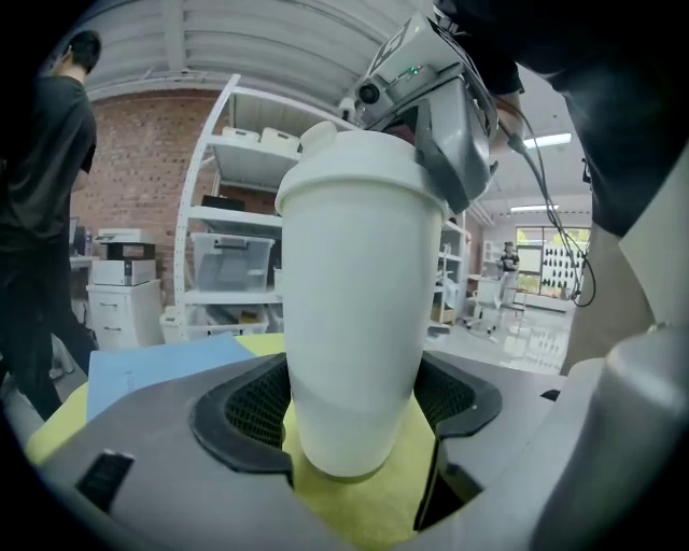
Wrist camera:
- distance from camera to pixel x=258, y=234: 106 cm
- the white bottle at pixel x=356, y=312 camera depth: 6 cm
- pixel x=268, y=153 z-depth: 75 cm
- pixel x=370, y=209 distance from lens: 6 cm
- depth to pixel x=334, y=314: 6 cm
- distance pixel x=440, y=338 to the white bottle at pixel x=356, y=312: 216 cm
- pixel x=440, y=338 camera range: 175 cm
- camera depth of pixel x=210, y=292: 70 cm
